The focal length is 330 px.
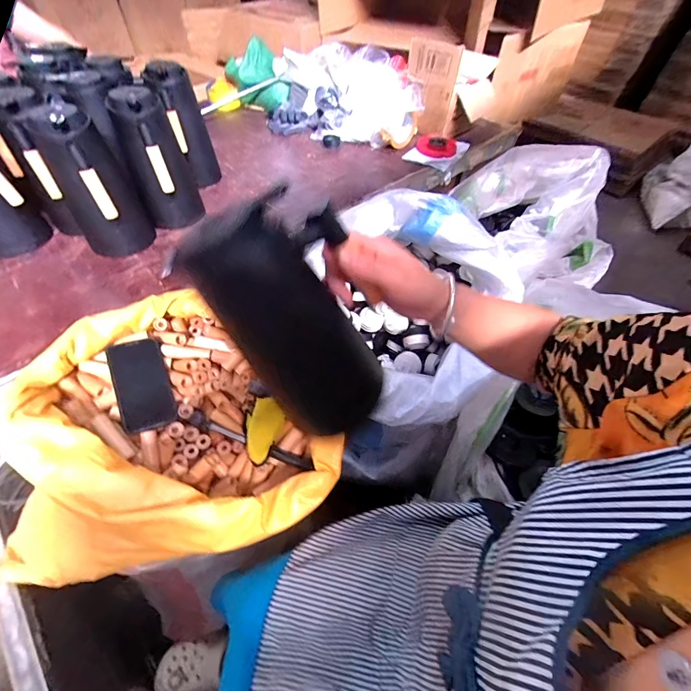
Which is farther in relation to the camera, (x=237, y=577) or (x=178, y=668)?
(x=178, y=668)

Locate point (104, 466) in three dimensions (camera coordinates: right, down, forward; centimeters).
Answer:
(-30.1, 15.2, 41.5)

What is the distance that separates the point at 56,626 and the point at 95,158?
90.3 centimetres

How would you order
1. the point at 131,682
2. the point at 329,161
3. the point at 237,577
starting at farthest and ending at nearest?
the point at 329,161, the point at 131,682, the point at 237,577

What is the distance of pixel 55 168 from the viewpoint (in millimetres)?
589

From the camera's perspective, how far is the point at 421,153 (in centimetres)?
101.5

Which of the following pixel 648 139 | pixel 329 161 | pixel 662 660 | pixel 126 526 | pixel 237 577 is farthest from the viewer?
pixel 648 139

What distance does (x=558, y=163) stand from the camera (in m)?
1.030

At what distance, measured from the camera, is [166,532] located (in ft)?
1.343

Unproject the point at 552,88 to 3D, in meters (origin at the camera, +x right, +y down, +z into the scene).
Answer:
(0.912, -1.134, 1.462)

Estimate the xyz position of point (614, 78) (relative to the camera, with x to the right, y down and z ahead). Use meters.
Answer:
(1.261, -1.251, 1.555)

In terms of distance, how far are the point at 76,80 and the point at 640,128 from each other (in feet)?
7.258

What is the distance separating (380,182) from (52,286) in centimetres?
88.1

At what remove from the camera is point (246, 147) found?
3.454 feet

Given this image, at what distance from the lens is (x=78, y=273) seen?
0.689 metres

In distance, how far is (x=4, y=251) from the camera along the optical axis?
69.4cm

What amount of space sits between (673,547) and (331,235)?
31.2 centimetres

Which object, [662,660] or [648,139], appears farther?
[648,139]

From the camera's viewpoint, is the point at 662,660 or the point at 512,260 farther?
the point at 512,260

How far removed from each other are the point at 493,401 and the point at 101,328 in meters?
0.747

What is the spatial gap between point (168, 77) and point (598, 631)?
107.9cm

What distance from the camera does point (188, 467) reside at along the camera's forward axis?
52.4 cm

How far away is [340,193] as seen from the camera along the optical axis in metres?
0.934
